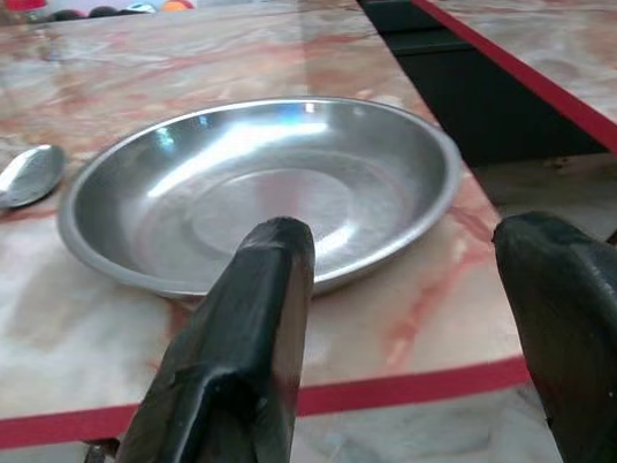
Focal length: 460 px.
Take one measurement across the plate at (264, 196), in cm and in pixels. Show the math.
True span: about 18.4 cm
Endpoints: (61, 202), (458, 192)
Span in the image = sqrt((458 - 61)^2 + (202 - 192)^2) = 397 px
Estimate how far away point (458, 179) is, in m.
0.203
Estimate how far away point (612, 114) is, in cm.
29.6
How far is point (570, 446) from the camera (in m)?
0.072
